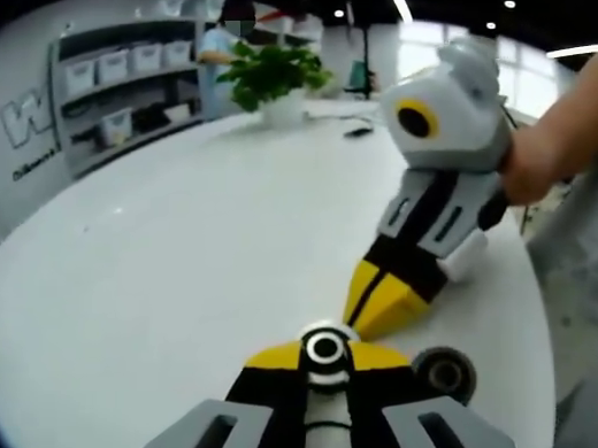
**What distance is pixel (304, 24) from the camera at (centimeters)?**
About 313.6 centimeters.

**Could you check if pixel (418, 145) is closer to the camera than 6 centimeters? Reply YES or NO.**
NO.

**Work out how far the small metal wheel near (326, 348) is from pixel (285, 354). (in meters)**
About 0.036 meters.

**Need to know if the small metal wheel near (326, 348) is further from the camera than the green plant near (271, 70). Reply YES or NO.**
NO.

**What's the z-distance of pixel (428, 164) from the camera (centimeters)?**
About 15.0 centimeters.

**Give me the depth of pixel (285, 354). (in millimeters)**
About 95 millimeters.

